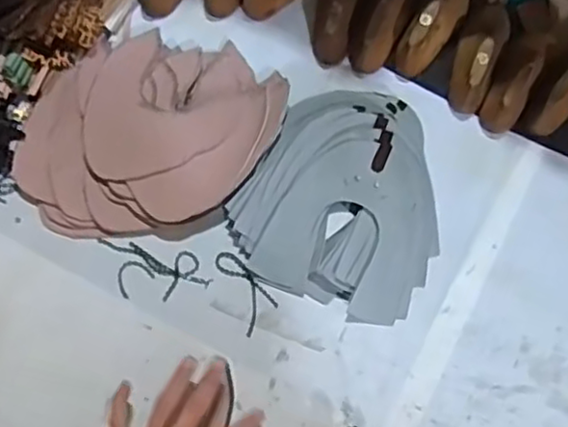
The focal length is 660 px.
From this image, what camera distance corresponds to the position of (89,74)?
28.76 inches

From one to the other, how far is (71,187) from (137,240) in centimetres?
8.7

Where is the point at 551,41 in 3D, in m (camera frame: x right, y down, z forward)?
(0.297, -0.188, 0.754)

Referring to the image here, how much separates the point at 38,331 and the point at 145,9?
0.38 metres

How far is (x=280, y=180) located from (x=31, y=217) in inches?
10.24

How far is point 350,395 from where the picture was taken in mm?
636

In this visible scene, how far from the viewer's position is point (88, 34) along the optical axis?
72.7 cm

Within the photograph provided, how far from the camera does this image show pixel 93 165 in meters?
0.70

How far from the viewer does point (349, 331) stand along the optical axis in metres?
0.66

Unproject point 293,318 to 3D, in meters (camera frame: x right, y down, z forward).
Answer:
(0.009, 0.106, 0.658)

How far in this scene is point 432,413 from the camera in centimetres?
63.2

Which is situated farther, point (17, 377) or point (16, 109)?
point (16, 109)

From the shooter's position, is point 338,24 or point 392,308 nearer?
point 392,308

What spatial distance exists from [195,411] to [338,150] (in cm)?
28.0

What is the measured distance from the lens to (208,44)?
0.77m

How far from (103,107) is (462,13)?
16.20 inches

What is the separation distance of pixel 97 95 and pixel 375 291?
0.36 metres

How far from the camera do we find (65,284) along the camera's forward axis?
26.16 inches

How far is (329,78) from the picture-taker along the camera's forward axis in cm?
76.2

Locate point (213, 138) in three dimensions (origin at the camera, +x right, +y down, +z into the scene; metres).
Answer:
(-0.073, -0.076, 0.699)
